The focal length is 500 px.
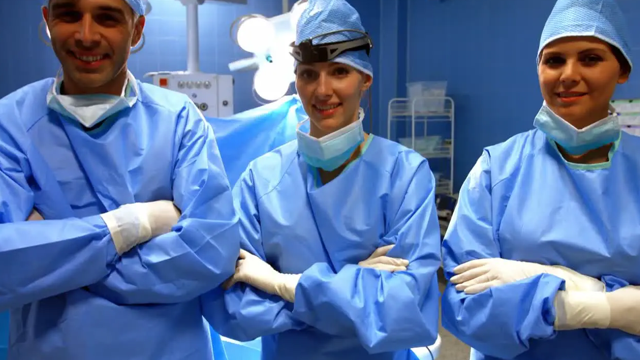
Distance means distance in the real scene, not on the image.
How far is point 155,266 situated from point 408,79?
3.82m

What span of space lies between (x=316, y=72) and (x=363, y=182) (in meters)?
0.32

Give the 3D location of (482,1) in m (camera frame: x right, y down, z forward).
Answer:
(1.17, -1.28, 3.62)

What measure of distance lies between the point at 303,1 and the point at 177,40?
2271 mm

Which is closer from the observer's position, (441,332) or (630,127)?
(630,127)

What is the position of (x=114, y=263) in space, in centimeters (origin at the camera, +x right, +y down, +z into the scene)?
(-45, 18, 110)

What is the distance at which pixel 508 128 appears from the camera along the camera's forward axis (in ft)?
11.2

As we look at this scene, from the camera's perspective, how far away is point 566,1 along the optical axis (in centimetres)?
125

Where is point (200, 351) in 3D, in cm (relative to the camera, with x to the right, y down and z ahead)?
(-29, 42, 123)

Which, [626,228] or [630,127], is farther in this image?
[630,127]

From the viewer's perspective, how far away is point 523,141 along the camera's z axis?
4.47 ft

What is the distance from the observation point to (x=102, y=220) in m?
1.08

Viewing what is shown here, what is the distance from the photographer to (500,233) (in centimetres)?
125

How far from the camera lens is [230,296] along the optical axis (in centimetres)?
122

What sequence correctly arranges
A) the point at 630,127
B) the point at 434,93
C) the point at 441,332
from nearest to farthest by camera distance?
the point at 630,127
the point at 441,332
the point at 434,93

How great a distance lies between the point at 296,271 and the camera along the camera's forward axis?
127cm

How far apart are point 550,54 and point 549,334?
670mm

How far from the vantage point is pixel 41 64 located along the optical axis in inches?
144

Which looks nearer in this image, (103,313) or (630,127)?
(103,313)

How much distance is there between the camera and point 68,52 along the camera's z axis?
1.17 meters

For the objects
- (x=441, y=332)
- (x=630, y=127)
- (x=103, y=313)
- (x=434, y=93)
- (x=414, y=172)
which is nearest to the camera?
(x=103, y=313)

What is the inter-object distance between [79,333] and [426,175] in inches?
35.2

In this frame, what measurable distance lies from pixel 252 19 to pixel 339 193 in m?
1.21
